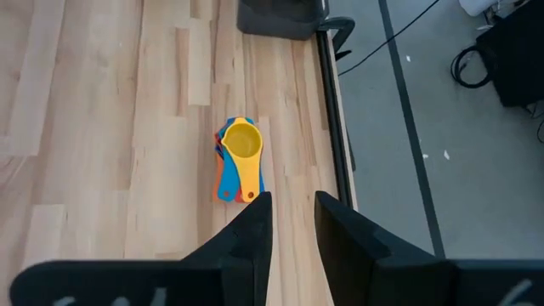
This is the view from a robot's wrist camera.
Question: In which lateral direction, left or right, does the yellow cup at (241,140) sit relative to the gripper?
Answer: Left.

Question: Would the yellow cup at (241,140) remain out ahead of the end effector after it moves 20 cm forward?
Answer: Yes.

